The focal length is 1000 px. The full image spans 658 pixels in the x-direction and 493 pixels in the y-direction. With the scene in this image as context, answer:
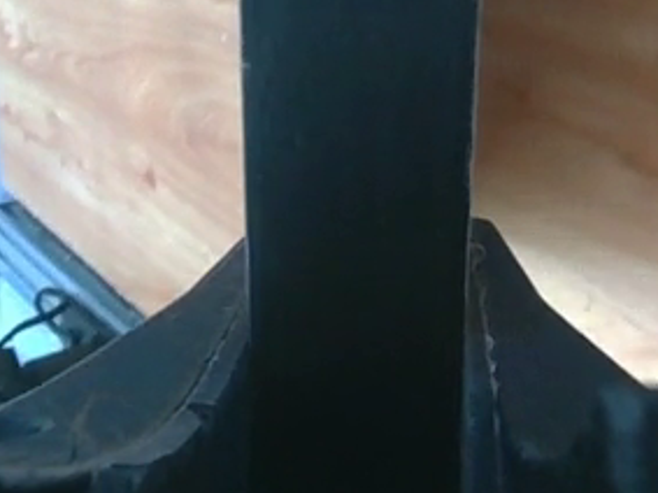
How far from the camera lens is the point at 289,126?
88 millimetres

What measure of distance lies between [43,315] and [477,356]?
34.11 inches

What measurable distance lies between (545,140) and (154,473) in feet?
1.07

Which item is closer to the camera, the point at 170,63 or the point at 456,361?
the point at 456,361

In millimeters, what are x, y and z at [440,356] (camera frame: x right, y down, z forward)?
(11, 10, 94)

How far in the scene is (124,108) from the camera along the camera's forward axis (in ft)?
2.31

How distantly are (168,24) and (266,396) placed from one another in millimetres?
553

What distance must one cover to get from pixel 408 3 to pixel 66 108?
29.87 inches

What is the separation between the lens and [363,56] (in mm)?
85

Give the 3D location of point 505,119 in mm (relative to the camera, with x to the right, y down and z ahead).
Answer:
(71, -51, 391)

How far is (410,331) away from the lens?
94mm

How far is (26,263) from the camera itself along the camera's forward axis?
97.2 centimetres

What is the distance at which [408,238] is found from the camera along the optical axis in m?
0.09

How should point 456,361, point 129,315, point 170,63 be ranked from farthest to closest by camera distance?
point 129,315 > point 170,63 > point 456,361

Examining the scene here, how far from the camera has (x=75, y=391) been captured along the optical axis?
86mm

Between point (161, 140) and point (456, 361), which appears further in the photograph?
point (161, 140)

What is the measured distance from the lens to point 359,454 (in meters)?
0.10

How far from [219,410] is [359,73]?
31mm

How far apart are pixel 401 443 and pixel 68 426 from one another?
0.111ft

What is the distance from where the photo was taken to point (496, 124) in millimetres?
397

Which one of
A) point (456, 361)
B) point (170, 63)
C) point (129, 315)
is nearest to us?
point (456, 361)

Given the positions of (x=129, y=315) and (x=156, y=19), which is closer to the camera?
(x=156, y=19)

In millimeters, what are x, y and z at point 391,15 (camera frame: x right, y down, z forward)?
(5, -20, 84)
